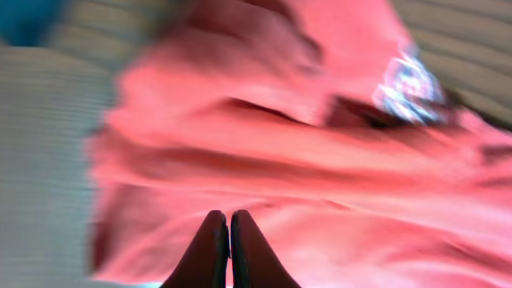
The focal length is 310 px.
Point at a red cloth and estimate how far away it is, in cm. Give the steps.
Location: (388, 207)
Edges: (106, 114), (474, 114)
Apparent size = 474 - 106 = 368 px
Actual size ≈ 24.5 cm
Distance from the camera = focal length * actual size / apparent size = 310 * 24.5 / 368 = 20.6 cm
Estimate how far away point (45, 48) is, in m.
0.175
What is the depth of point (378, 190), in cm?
20.8
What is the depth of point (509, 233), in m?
0.231
